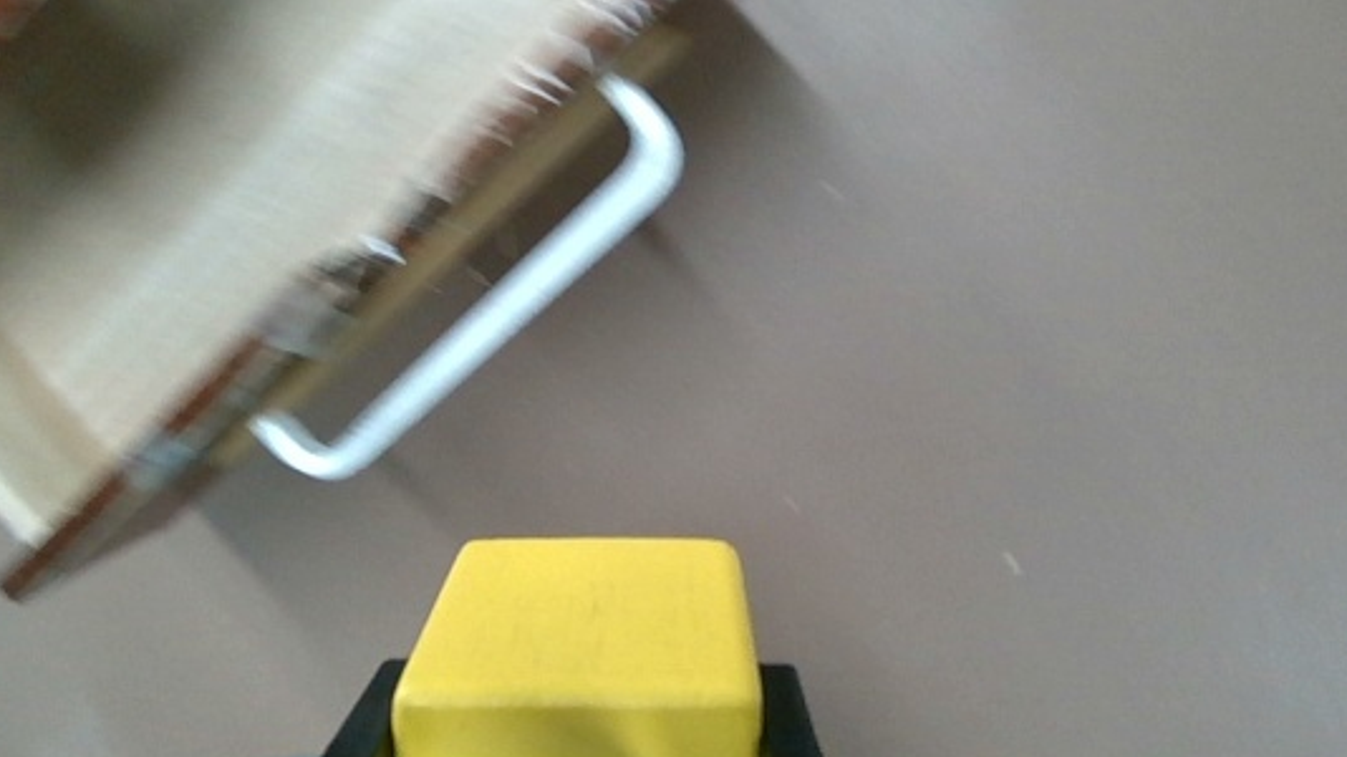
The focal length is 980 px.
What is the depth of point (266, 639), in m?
0.495
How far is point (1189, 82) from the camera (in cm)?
41.5
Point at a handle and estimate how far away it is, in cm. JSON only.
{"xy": [644, 180], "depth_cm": 29.7}
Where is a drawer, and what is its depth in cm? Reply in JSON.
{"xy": [331, 54], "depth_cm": 32.8}
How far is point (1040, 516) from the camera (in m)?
0.442
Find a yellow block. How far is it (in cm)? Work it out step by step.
Pixel: (578, 697)
Edge pixels: (397, 751), (758, 751)
Apparent size = 758 − 397 = 361 px
True size ≈ 4.9 cm
Distance = focal length × true size ÷ apparent size = 980 × 4.9 ÷ 361 = 13.3 cm
